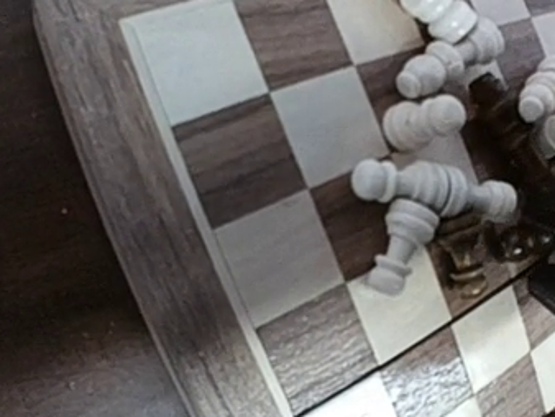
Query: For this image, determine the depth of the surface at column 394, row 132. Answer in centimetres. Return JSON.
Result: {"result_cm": 16.5}
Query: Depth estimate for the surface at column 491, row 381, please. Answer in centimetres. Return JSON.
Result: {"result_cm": 17.9}
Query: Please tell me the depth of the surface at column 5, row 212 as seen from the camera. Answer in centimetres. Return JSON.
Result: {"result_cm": 15.0}
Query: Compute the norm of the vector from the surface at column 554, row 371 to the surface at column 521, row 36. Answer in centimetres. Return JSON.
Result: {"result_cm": 13.3}
